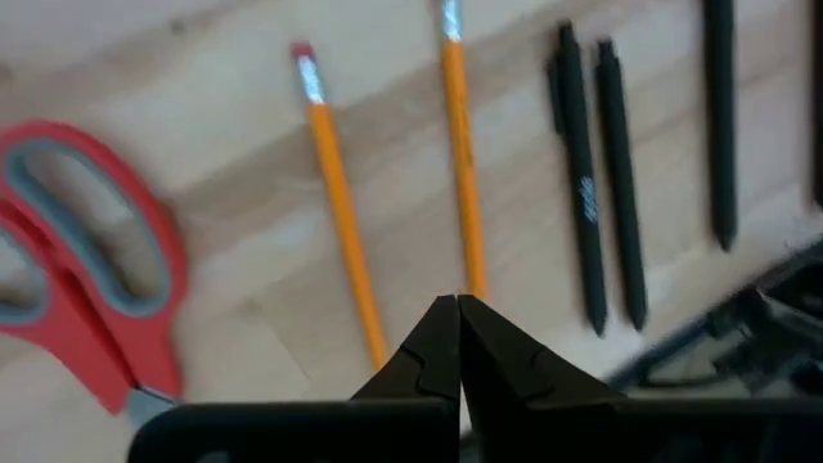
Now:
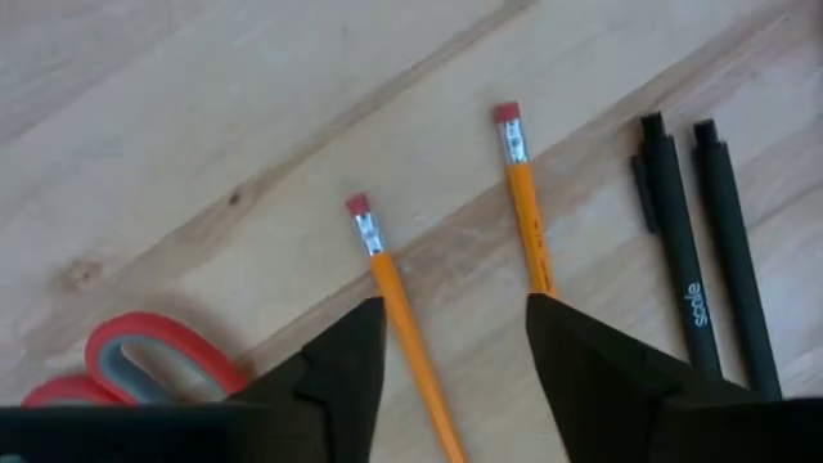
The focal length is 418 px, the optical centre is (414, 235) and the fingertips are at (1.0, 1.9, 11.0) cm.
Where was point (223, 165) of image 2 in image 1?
out of view
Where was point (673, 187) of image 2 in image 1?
[577, 93]
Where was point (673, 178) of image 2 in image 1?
[577, 84]
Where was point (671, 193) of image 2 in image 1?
[576, 99]
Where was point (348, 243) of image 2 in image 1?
[289, 90]
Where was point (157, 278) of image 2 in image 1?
[81, 98]
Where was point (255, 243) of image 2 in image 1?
[194, 77]
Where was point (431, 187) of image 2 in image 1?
[373, 51]
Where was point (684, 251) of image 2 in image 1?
[582, 151]
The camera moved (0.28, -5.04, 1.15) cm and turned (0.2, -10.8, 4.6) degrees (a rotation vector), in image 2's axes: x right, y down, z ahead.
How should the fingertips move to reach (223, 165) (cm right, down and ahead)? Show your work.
Same point in image 1: out of view, so can't triangulate
Estimated depth ≈ 13.2 cm
Right of the camera = (x - centre x) · depth / focal length = (223 - 414) · 13.2 / 418 = -6.0 cm
Down from the camera = (y - centre y) · depth / focal length = (165 - 235) · 13.2 / 418 = -2.2 cm
Offset = (right, down, depth) - fingertips = (-6.0, -2.2, 13.2) - (1.0, 1.9, 11.0) = (-7.0, -4.1, 2.2) cm
Between the fingers? no
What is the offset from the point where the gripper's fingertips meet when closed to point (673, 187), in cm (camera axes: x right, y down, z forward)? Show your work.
Same point in image 1: (577, 93)
Lens distortion: small
Without the rotation = (577, 93) rotated by (-0.2, 10.8, -4.6) degrees = (662, 64)
Disparity in y = 64 - 187 = -123 px
Pixels from centre = 64 - 235 = -171 px
Depth = (focal length · move down - pixels from centre · move ahead) / disparity = (418 · (-5.04) - (-171) · 1.15) / (-123) = (-2106.72 - (-196.65)) / (-123) = -1910.07 / (-123) = 15.5 cm
Right of the camera = (x - centre x) · depth / focal length = (673 - 414) · 15.5 / 418 = 9.6 cm
Down from the camera = (y - centre y) · depth / focal length = (187 - 235) · 15.5 / 418 = -1.8 cm
Offset = (right, down, depth) - fingertips = (9.6, -1.8, 15.5) - (1.0, 1.9, 11.0) = (8.6, -3.7, 4.5) cm
Between the fingers? no
